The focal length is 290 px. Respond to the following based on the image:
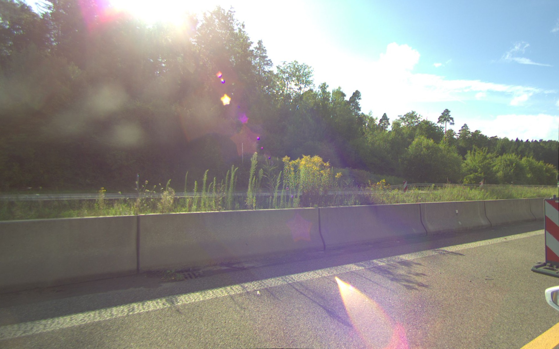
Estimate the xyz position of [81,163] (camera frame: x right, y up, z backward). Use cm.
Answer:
(-1534, 99, -2199)

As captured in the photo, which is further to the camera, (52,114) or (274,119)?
(274,119)

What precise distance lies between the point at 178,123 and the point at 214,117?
4032 millimetres

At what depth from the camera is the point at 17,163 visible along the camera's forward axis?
2095 cm

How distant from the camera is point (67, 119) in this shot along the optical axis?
69.6 feet

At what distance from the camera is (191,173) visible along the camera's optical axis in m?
26.3

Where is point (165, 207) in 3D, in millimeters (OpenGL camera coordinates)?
(-2032, -526, -5024)

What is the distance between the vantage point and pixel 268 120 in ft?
179

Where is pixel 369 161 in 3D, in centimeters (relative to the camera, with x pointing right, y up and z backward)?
(1632, 271, -5332)

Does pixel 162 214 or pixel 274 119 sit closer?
pixel 162 214

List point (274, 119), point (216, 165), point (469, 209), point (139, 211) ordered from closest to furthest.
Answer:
1. point (139, 211)
2. point (469, 209)
3. point (216, 165)
4. point (274, 119)

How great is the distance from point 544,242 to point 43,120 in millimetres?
26893

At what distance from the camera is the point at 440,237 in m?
7.10

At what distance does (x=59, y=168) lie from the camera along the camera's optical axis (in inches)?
857

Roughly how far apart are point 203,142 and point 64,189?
11.7 m

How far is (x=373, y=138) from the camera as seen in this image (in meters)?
64.1

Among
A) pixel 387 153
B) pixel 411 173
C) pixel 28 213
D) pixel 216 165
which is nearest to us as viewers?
pixel 28 213

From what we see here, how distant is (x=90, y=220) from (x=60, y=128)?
21.7 m

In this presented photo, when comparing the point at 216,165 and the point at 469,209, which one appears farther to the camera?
the point at 216,165

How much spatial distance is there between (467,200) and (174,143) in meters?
23.1

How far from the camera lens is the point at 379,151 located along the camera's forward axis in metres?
55.7

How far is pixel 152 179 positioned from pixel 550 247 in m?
25.0

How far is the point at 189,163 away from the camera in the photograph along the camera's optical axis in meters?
27.0
